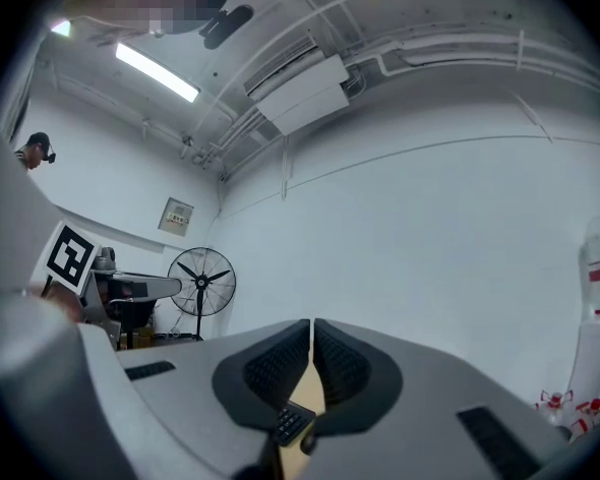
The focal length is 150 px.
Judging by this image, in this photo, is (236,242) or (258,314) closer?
(258,314)

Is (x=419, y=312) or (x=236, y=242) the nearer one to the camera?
(x=419, y=312)

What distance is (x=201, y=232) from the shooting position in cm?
241.8

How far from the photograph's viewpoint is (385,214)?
35.24 inches

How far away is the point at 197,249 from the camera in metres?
1.566

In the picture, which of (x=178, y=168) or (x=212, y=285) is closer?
(x=212, y=285)

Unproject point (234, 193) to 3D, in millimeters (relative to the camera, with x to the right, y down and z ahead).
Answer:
(-1128, -793, 2500)

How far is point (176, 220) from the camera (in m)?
2.103

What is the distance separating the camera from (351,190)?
3.638 feet

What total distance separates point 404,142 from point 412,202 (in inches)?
22.00

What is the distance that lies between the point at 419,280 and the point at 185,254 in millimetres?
2057

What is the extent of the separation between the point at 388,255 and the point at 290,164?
1508mm

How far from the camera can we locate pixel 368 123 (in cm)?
121.2

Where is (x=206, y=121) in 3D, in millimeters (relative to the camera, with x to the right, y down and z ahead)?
(-1399, -1751, 1789)

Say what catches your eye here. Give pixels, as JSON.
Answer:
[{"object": "keyboard", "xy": [289, 423]}, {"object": "mouse", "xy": [309, 444]}]

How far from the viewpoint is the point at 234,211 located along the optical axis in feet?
7.441

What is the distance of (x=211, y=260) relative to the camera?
163.6 cm

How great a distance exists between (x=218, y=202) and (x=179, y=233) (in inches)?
34.77
